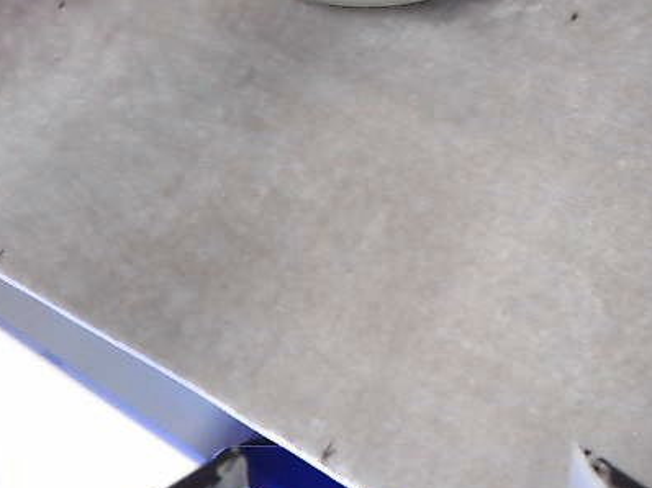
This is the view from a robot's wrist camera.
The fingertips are 0.199 meters off the work surface.
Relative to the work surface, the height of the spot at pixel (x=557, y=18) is 0.000 meters.
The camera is 0.332 meters above the work surface.
